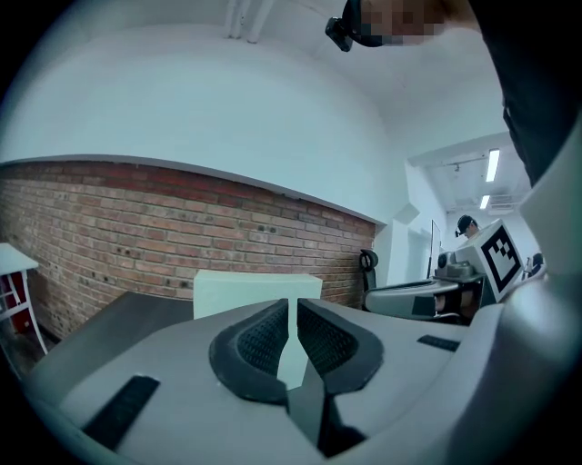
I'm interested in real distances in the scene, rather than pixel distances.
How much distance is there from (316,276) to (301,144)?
901 mm

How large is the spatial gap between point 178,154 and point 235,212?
0.410 metres

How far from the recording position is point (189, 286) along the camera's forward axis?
601 mm

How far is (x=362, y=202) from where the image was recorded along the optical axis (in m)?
1.008

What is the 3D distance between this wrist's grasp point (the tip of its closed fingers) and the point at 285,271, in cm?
77.6

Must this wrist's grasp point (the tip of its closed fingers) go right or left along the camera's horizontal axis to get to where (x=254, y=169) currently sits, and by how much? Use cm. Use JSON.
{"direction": "left", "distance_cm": 20.0}

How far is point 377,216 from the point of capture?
43.66 inches

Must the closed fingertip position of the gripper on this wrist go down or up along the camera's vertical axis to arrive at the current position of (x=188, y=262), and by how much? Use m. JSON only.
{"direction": "down", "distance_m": 0.116}

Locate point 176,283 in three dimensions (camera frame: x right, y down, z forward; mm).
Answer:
(-610, 281, 570)

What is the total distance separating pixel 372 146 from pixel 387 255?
1.091 m

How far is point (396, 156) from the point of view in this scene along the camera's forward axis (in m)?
1.164

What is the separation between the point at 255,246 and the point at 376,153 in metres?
1.429

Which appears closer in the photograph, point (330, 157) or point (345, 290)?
point (330, 157)

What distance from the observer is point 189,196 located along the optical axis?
61.5 cm

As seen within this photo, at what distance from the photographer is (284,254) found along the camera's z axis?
2.801 ft

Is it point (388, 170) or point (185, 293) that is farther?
point (388, 170)

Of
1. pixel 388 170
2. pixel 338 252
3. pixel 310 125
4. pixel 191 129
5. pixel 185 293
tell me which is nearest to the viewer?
pixel 191 129

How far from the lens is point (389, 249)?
1.138 metres

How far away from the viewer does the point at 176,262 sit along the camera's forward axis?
0.579 meters

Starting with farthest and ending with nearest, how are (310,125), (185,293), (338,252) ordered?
(338,252)
(310,125)
(185,293)

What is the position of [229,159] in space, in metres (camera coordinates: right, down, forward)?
(-0.304, -0.347, 0.585)

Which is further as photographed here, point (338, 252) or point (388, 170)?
point (388, 170)

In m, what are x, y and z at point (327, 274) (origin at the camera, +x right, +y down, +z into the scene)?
(0.273, 0.341, 1.012)

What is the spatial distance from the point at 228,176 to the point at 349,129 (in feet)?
3.581

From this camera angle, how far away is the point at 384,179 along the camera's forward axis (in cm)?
118.8

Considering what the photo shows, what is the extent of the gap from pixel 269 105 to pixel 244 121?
227mm

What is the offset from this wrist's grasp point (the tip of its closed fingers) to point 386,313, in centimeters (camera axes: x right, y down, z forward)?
(8.2, 2.7, -0.5)
